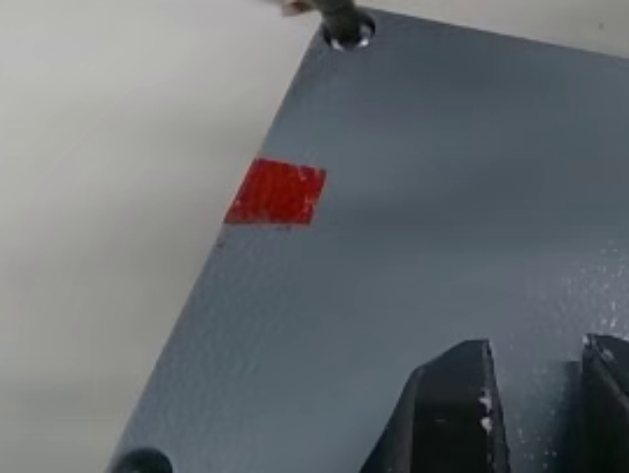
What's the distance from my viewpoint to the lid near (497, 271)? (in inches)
roughly 4.2 inches
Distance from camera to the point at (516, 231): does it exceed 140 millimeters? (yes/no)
no
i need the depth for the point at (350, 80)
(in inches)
roughly 4.8 inches
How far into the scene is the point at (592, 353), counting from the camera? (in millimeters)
roughly 90 millimeters
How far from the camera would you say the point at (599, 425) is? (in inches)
roughly 3.2 inches
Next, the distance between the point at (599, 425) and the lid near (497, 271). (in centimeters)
roughly 2.8 centimeters
